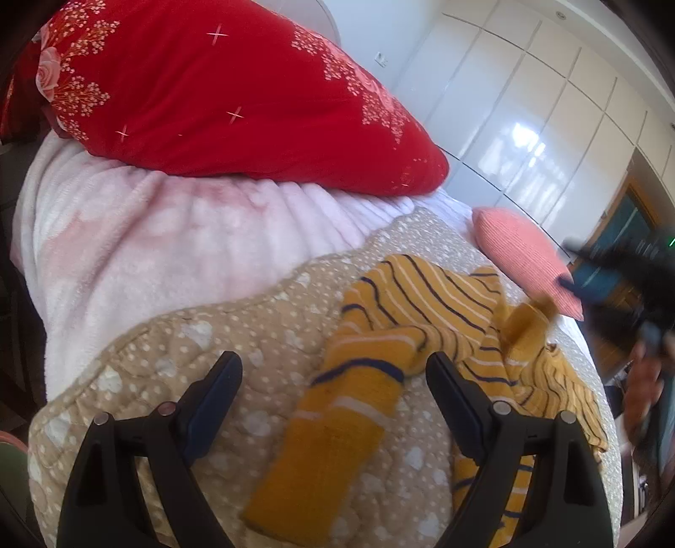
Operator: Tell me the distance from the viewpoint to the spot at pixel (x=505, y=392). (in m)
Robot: 0.194
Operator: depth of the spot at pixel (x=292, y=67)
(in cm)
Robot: 21.2
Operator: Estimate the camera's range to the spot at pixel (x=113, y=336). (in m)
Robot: 0.105
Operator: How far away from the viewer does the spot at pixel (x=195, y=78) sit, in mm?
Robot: 170
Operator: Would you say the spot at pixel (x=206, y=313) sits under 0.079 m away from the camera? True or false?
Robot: false
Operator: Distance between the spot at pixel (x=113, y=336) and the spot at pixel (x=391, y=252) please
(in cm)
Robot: 31.6
